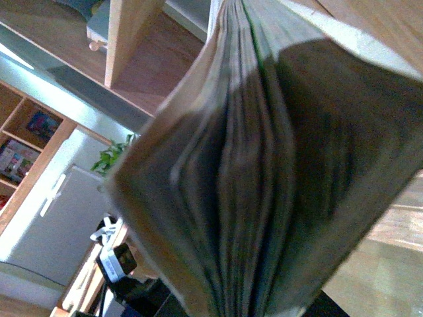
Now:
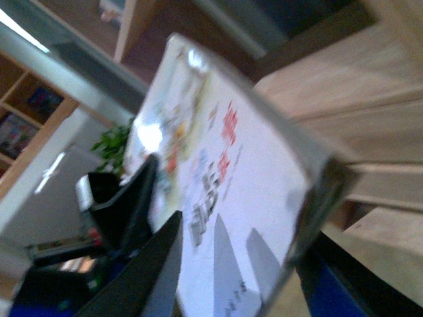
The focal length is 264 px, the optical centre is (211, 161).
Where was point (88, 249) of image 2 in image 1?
moved
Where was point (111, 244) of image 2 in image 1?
moved
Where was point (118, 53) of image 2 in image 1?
[107, 80]
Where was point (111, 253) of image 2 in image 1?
moved
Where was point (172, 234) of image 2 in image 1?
on the gripper
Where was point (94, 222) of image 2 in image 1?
moved
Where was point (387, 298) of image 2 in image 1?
on the gripper
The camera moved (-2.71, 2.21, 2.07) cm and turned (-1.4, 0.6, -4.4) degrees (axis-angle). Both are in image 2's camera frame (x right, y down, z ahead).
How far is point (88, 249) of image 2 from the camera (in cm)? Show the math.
Same point in image 1: it moved, so can't triangulate
Estimated depth ~ 24.0 cm
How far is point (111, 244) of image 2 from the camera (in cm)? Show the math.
Same point in image 1: it moved, so can't triangulate
Estimated depth ~ 21.7 cm
